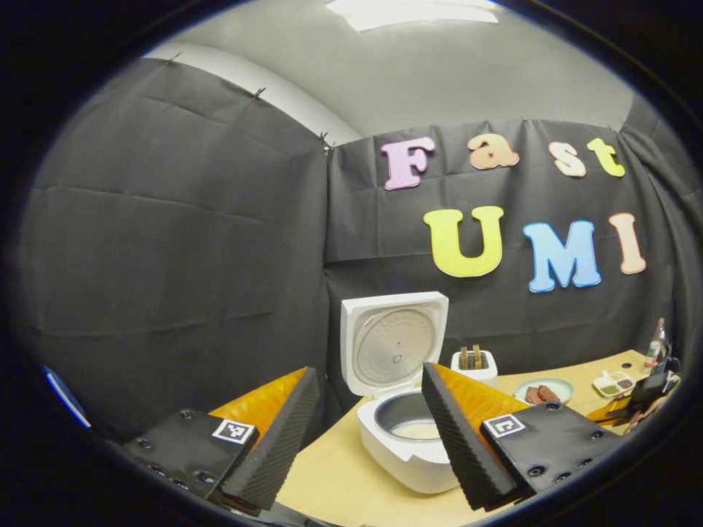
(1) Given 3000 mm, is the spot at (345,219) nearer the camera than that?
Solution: Yes
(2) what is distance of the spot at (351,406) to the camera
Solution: Approx. 993 mm
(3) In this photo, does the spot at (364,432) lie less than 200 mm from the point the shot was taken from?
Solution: No
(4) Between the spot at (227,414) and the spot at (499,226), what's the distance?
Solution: Approx. 1036 mm
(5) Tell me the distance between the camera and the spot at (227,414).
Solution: Approx. 76 mm
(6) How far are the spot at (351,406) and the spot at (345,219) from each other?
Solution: Approx. 1110 mm
